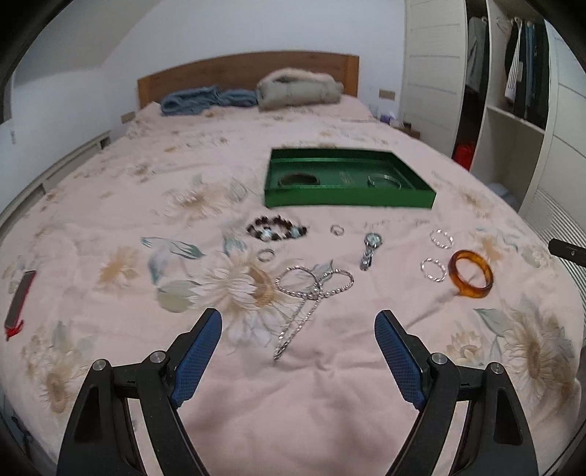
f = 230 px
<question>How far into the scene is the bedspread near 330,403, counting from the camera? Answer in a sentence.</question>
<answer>The depth of the bedspread near 330,403 is 14.8 centimeters.</answer>
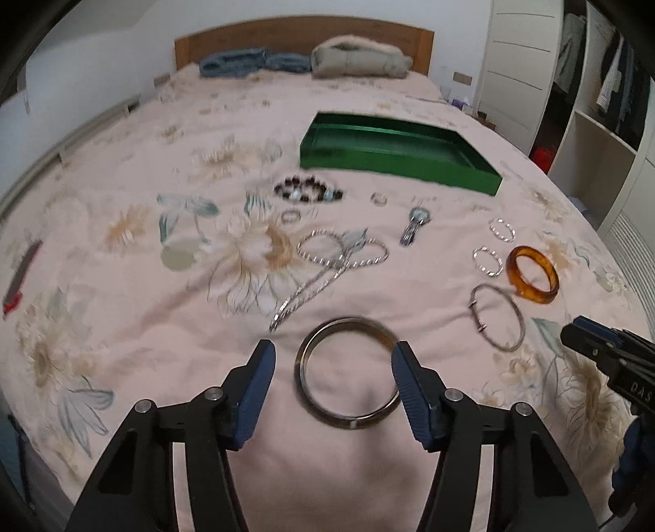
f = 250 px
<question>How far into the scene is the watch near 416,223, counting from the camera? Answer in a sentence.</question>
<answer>The depth of the watch near 416,223 is 25.6 centimeters.</answer>
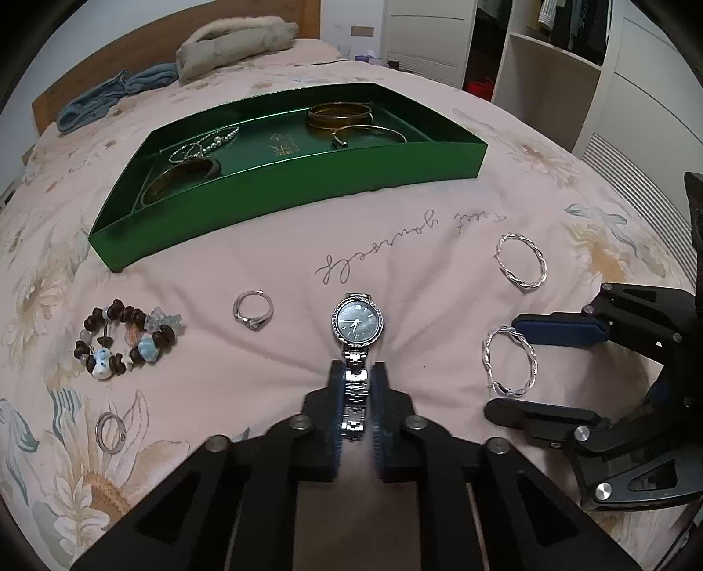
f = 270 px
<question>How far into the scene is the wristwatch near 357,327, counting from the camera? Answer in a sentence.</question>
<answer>The depth of the wristwatch near 357,327 is 11.3 centimeters.</answer>
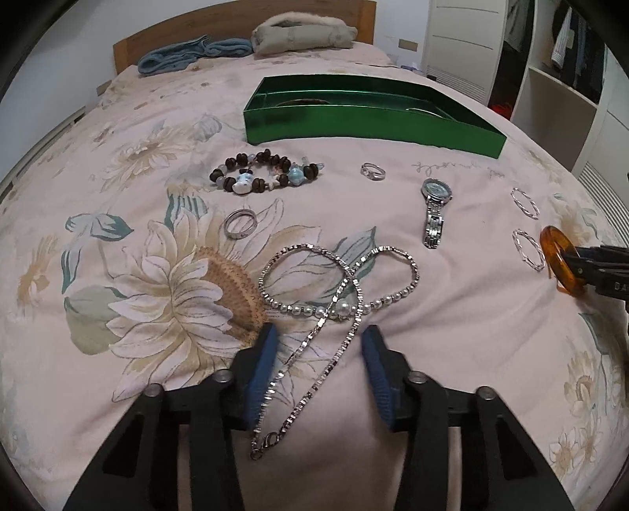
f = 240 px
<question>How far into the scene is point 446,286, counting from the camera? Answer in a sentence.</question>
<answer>The depth of point 446,286 is 11.2 centimeters.</answer>
